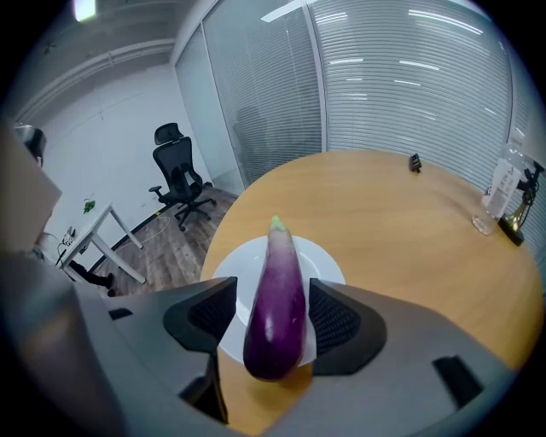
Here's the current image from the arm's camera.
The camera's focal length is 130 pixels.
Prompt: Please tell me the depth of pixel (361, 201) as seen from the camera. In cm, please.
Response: About 23.8 cm.

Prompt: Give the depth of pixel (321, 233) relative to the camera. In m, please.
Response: About 0.195 m.

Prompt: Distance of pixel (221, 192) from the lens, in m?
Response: About 2.231 m from the camera.

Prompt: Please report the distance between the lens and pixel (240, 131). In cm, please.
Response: Close to 118.6 cm.

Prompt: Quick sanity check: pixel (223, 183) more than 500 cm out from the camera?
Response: no

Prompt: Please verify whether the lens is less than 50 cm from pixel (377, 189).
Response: yes

